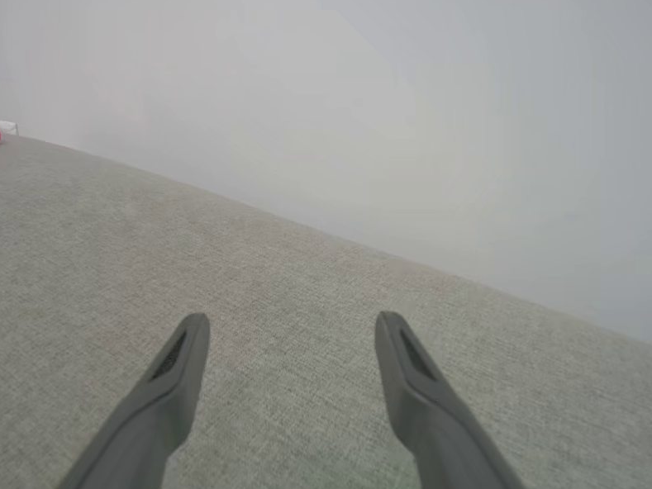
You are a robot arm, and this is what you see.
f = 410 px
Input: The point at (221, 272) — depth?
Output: 250 millimetres
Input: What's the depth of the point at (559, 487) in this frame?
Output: 159 millimetres
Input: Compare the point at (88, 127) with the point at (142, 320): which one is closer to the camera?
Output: the point at (142, 320)
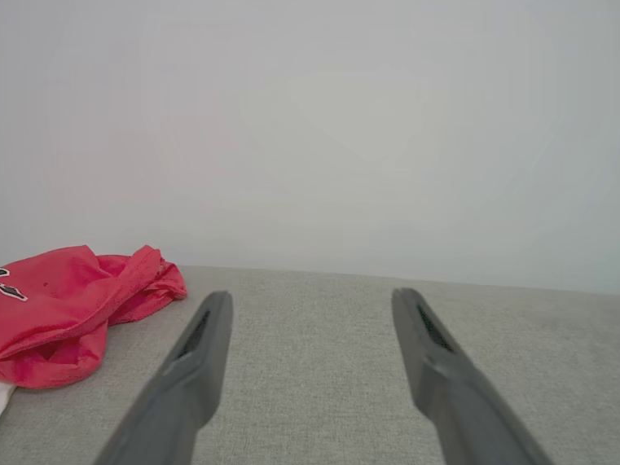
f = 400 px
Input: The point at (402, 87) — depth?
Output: 546 millimetres
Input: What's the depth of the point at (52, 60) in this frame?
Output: 536 millimetres
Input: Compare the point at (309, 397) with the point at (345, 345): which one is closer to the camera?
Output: the point at (309, 397)
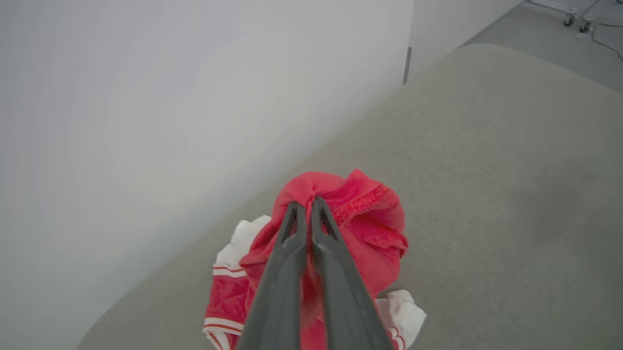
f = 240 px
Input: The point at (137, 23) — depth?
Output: 279 millimetres
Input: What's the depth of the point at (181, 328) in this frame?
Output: 354 millimetres
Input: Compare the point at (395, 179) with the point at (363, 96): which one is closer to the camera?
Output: the point at (395, 179)
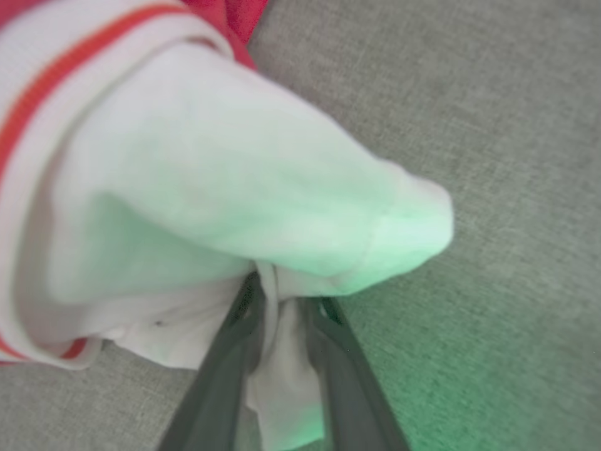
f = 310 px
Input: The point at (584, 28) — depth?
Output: 94 millimetres
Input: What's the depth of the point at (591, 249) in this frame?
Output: 90 millimetres
